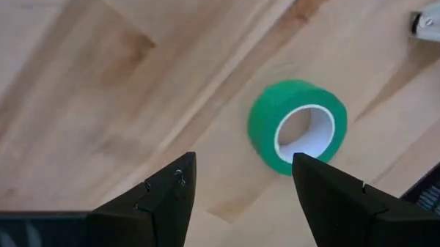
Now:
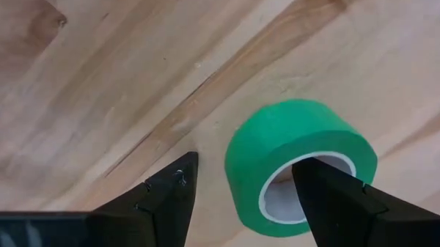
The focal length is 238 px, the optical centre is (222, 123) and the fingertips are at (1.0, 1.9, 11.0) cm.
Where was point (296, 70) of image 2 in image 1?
[285, 61]
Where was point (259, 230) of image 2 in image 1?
[279, 170]
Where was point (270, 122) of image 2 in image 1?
[273, 93]
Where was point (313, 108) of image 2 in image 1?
[299, 82]
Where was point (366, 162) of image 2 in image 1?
[339, 112]
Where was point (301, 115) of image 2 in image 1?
[291, 86]
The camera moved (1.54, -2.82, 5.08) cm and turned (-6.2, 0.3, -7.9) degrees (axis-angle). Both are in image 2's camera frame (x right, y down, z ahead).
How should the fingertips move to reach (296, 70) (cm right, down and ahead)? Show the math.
Same point in image 1: (285, 61)
Lens distortion: small
Corrected for the turn = (285, 61) rotated by (6.2, -0.3, 7.9) degrees = (296, 42)
Disparity in y = 42 − 70 = -28 px
Pixels from centre = 42 − 123 = -81 px
Depth = (focal length × move down − pixels from centre × move ahead) ÷ disparity = (238 × (-2.82) − (-81) × 5.08) ÷ (-28) = (-671.16 − (-411.48)) ÷ (-28) = -259.68 ÷ (-28) = 9.3 cm
Right of the camera = (x − centre x) × depth ÷ focal length = (296 − 222) × 9.3 ÷ 238 = 2.9 cm
Down from the camera = (y − centre y) × depth ÷ focal length = (70 − 123) × 9.3 ÷ 238 = -2.1 cm
Offset = (right, down, depth) − fingertips = (2.9, -2.1, 9.3) − (1.0, 1.9, 11.0) = (1.9, -4.0, -1.7) cm
Would closing now pinch that exact spot? no
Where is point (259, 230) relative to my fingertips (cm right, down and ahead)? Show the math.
Same point in image 1: (279, 170)
Lens distortion: small
Corrected for the turn = (279, 170) rotated by (6.2, -0.3, 7.9) degrees = (272, 151)
Disparity in y = 151 − 230 = -79 px
Pixels from centre = 151 − 123 = 28 px
Depth = (focal length × move down − pixels from centre × move ahead) ÷ disparity = (238 × (-2.82) − 28 × 5.08) ÷ (-79) = (-671.16 − 142.24) ÷ (-79) = -813.4 ÷ (-79) = 10.3 cm
Right of the camera = (x − centre x) × depth ÷ focal length = (259 − 222) × 10.3 ÷ 238 = 1.6 cm
Down from the camera = (y − centre y) × depth ÷ focal length = (230 − 123) × 10.3 ÷ 238 = 4.6 cm
Offset = (right, down, depth) − fingertips = (1.6, 4.6, 10.3) − (1.0, 1.9, 11.0) = (0.6, 2.7, -0.7) cm
Would closing now pinch that exact spot? no
